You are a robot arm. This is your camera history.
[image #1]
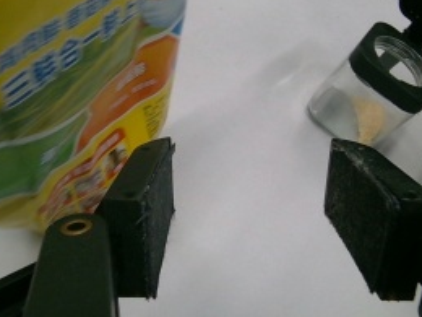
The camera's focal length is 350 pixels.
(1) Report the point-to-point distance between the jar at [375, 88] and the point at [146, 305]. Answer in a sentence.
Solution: The estimated distance from the point at [146, 305] to the jar at [375, 88] is 23.1 centimeters.
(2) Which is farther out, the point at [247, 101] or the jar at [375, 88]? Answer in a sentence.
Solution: In this photo, of the point at [247, 101] and the jar at [375, 88], the more distant one is the point at [247, 101].
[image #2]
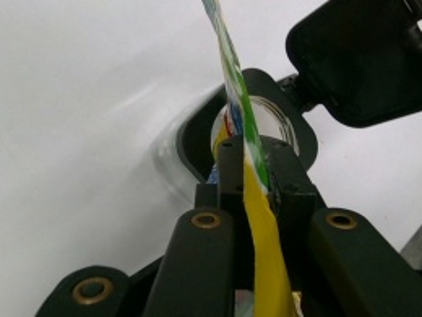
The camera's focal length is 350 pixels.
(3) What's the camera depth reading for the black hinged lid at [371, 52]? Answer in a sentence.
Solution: Measured from the camera, the black hinged lid at [371, 52] is 17.4 centimeters away.
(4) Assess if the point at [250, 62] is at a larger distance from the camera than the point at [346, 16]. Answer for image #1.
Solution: no
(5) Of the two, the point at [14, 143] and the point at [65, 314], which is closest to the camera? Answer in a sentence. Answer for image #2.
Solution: Looking at the point at [14, 143] and the point at [65, 314], what sits nearer the lens is the point at [65, 314].
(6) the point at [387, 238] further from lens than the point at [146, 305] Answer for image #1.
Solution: no
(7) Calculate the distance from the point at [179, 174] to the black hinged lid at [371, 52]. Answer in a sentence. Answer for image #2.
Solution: The real-world distance between the point at [179, 174] and the black hinged lid at [371, 52] is approximately 15.6 centimeters.
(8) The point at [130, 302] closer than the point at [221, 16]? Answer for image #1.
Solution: yes
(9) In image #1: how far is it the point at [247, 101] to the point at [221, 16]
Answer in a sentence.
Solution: The estimated distance from the point at [221, 16] to the point at [247, 101] is 10.8 centimeters.
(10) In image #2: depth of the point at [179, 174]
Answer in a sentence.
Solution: Looking through the camera, the point at [179, 174] is about 27.0 centimeters away.
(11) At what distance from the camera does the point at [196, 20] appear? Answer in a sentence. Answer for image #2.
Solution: The range from the camera to the point at [196, 20] is 28.4 centimeters.
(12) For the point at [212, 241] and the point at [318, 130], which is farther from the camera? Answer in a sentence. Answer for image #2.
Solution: Between the point at [212, 241] and the point at [318, 130], the object deeper in the scene is the point at [318, 130].
